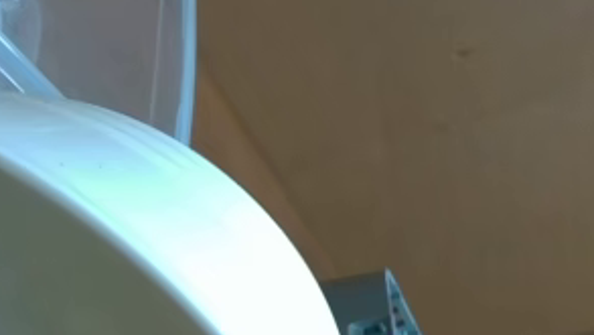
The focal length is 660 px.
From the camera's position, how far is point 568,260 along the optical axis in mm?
967

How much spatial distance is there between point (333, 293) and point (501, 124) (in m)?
0.269

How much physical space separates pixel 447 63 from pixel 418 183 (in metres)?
0.186

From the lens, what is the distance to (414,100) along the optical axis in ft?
2.323

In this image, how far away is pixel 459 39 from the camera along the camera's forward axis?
649mm

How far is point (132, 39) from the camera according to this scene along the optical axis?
342 millimetres

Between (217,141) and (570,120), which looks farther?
(570,120)

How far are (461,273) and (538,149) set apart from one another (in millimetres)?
274

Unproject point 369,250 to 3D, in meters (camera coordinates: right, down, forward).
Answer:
(0.103, 0.117, 0.912)

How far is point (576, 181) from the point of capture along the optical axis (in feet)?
2.702

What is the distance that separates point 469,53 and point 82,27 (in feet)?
1.359

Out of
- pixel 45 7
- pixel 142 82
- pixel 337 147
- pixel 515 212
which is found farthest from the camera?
pixel 515 212

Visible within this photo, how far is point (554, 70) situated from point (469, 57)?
0.097 m

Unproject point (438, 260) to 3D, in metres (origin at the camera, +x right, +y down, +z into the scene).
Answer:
(0.209, 0.137, 0.945)

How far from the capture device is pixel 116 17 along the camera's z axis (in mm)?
353

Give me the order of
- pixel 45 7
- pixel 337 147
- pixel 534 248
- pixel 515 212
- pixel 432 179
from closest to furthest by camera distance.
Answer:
pixel 45 7
pixel 337 147
pixel 432 179
pixel 515 212
pixel 534 248

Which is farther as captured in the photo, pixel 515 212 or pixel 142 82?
pixel 515 212

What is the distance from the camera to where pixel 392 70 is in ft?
2.217

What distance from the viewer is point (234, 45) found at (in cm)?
64.5

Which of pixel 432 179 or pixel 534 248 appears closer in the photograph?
pixel 432 179

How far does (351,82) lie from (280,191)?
15.9 cm

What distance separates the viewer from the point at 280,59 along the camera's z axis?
659 mm

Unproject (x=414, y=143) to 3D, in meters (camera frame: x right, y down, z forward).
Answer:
(0.136, -0.027, 0.757)
